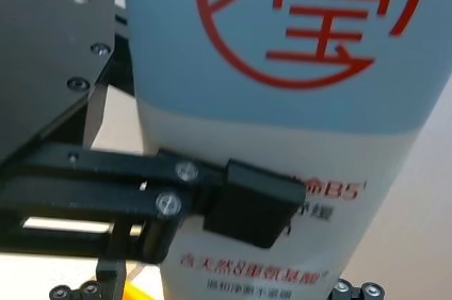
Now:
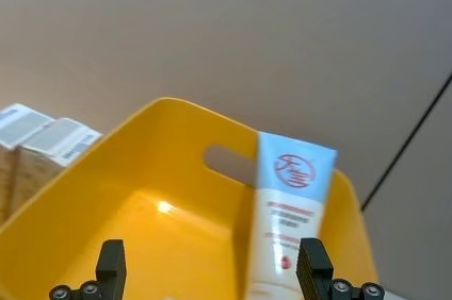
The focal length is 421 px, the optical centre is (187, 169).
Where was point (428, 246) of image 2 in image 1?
out of view
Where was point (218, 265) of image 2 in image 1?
out of view
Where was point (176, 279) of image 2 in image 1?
out of view
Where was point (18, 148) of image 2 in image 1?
out of view
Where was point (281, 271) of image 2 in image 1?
out of view
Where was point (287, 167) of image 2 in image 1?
out of view
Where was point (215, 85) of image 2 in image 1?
out of view
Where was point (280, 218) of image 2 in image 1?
out of view
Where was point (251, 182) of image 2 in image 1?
out of view
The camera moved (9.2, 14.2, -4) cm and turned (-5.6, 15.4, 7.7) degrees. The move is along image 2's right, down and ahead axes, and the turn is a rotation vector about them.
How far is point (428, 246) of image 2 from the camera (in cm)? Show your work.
In image 1: out of view, so can't triangulate
Depth by eye ≈ 44.4 cm
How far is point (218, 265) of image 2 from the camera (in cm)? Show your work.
In image 1: out of view, so can't triangulate
Depth by eye ≈ 41.3 cm
